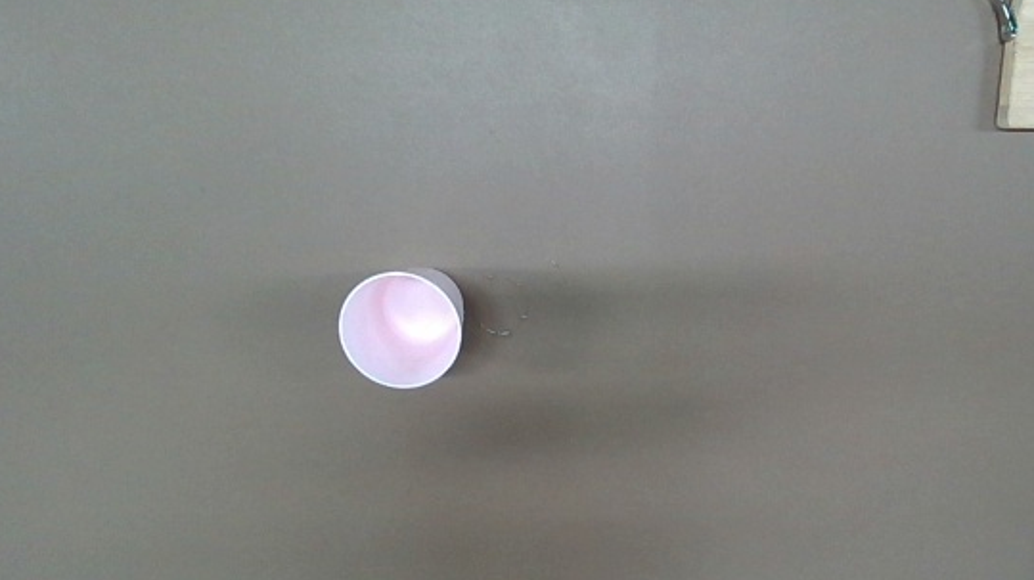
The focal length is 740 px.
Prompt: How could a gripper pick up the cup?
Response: Gently grip its rim or opposite sides

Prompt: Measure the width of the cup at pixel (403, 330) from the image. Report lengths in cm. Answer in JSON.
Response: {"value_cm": 8.7}

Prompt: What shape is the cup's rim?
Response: Round

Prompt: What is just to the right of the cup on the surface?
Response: A few small, thin marks or bits

